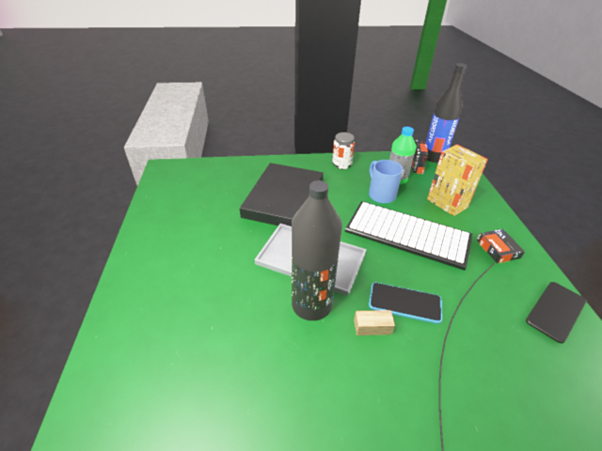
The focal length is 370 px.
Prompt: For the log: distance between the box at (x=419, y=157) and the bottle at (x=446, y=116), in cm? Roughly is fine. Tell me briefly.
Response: Looks like 14 centimeters.

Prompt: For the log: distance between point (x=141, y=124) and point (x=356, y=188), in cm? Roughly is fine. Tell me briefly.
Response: Looks like 149 centimeters.

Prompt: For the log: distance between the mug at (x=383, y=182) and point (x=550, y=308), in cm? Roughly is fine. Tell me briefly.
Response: Looks like 48 centimeters.

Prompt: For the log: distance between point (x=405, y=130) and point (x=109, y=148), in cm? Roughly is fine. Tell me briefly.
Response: Looks like 209 centimeters.

